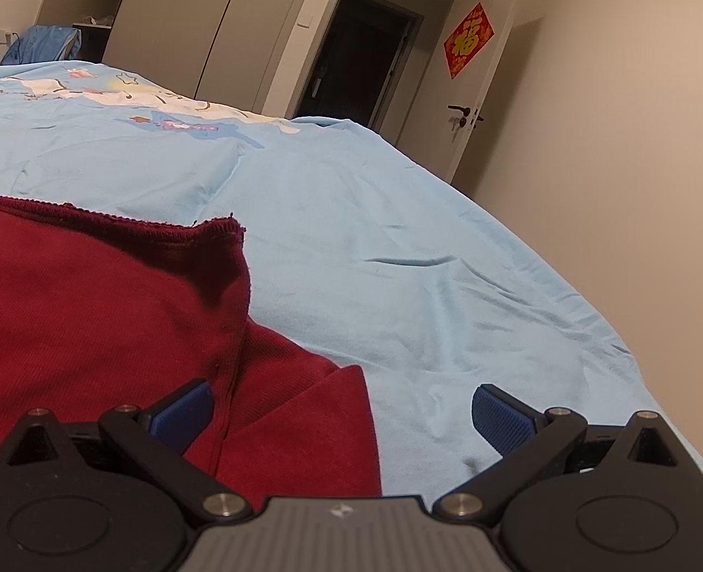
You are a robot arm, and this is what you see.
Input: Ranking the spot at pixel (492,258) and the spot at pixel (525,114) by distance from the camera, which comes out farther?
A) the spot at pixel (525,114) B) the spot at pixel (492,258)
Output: A
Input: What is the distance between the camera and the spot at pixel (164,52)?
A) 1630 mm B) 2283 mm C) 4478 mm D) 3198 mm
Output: B
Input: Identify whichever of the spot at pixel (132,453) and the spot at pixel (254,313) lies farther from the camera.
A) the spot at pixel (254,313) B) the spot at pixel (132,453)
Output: A
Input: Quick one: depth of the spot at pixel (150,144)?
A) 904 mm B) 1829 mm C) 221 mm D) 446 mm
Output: D
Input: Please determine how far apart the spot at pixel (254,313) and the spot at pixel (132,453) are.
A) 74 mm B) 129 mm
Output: B
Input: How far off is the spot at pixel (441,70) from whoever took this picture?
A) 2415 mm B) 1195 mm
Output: A
